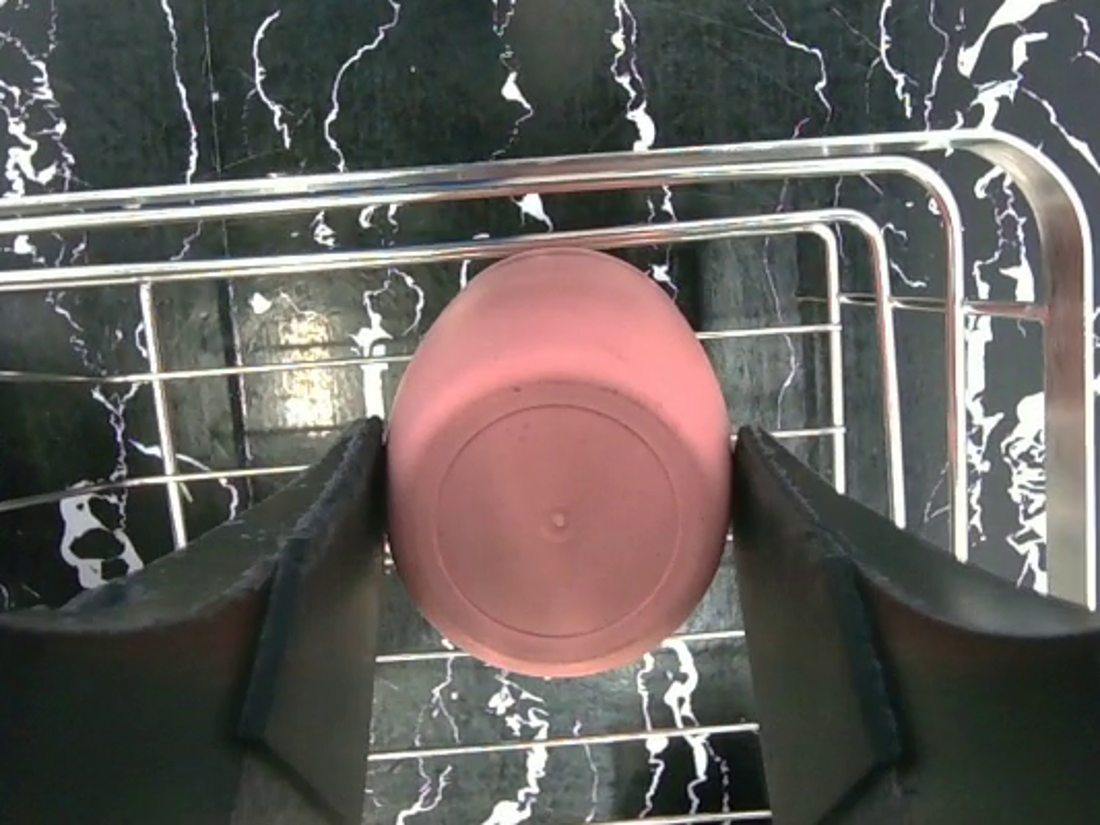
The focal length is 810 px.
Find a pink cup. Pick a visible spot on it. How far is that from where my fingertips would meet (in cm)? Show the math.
Where the fingertips would meet: pixel (570, 444), depth ≈ 14.9 cm
Pink cup: pixel (562, 496), depth ≈ 12.0 cm
Forward = object depth - fingertip depth = 12.0 - 14.9 = -2.9 cm
Right of the fingertips ≈ -0.1 cm
Down from the fingertips ≈ 0.4 cm
Straight-line distance = √(forward² + right² + down²) = √((-2.9)² + (-0.1)² + 0.4²) = 2.9 cm
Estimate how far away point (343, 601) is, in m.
0.096
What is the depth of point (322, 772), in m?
0.089
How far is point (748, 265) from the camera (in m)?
0.250
